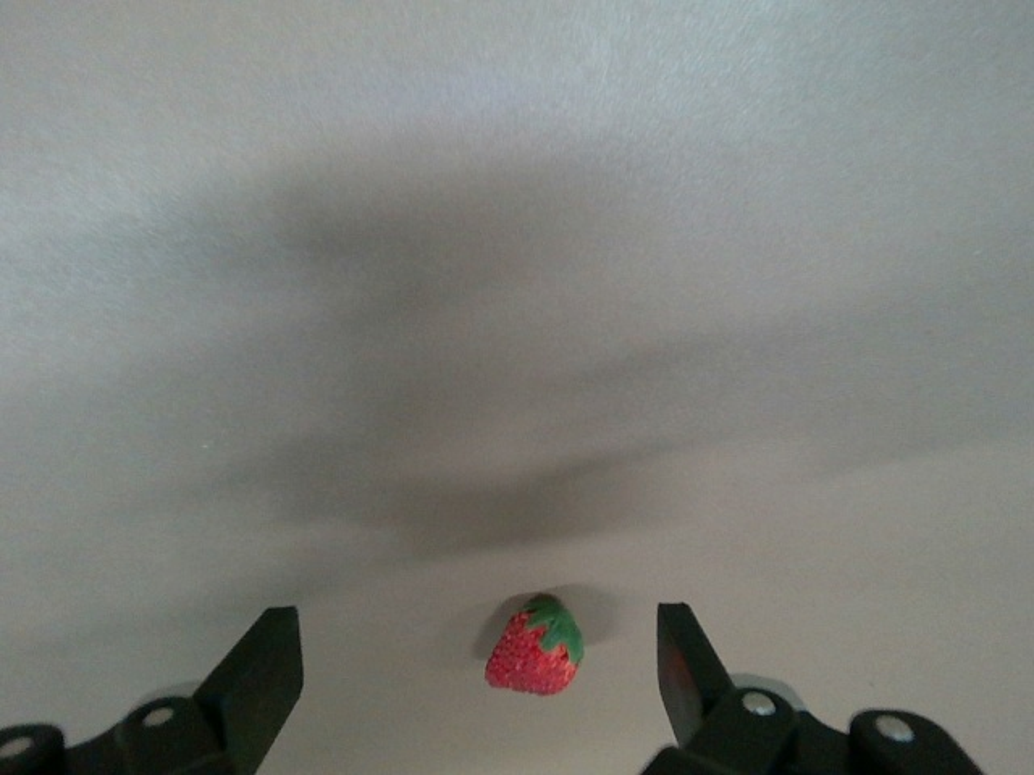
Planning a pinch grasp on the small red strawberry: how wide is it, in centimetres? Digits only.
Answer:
3
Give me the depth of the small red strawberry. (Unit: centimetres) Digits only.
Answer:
23
